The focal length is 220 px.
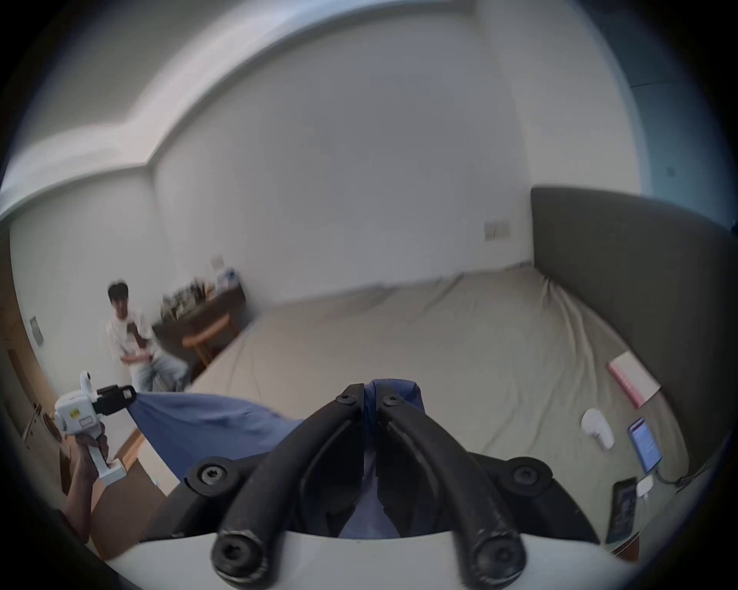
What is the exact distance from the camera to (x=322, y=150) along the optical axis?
1.147 m

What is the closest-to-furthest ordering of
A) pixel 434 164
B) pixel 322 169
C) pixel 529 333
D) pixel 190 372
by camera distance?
pixel 529 333 < pixel 434 164 < pixel 322 169 < pixel 190 372

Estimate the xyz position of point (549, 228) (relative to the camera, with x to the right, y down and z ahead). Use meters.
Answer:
(0.969, -0.361, 0.878)

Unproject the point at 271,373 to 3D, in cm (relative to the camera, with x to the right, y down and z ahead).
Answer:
(-43.9, 35.3, 88.1)

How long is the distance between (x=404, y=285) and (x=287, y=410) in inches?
39.34

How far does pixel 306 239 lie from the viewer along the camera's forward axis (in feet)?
4.673

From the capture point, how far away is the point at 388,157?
111.1 centimetres

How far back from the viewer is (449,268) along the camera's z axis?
52.63 inches

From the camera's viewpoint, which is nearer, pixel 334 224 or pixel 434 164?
pixel 434 164

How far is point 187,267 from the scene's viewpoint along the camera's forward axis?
1.753m

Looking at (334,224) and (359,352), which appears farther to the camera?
(334,224)

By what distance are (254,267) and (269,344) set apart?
0.774m

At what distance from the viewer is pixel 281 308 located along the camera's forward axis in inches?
62.85

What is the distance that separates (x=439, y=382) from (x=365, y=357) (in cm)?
32.1

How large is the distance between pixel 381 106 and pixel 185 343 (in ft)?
6.654

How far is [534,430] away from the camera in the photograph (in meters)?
0.371

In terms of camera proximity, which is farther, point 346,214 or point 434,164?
point 346,214

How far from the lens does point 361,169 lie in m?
1.170

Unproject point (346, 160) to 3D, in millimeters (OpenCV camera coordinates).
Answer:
(-135, -817, 1157)

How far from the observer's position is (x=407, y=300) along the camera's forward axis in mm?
1195

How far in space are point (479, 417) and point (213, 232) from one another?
6.967 ft

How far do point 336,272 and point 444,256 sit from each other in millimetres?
728

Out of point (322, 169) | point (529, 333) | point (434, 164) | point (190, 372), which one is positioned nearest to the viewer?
point (529, 333)
